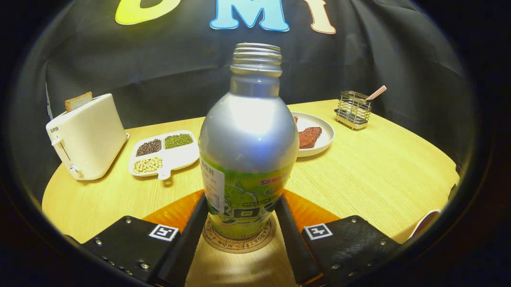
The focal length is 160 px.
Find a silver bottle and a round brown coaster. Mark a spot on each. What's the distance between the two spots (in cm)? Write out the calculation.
Silver bottle: pixel (249, 145), depth ≈ 7.4 cm
Round brown coaster: pixel (228, 245), depth ≈ 12.0 cm
Difference across the image ≈ 13.1 cm
Depth difference = 12.0 − 7.4 = 4.6 cm
Distance = √(difference across the image² + depth difference²) = √(13.1² + 4.6²) = 13.9 cm
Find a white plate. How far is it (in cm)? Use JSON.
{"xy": [307, 119], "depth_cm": 40.7}
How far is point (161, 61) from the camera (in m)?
0.439
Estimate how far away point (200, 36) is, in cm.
45.4
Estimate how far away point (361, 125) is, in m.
0.373
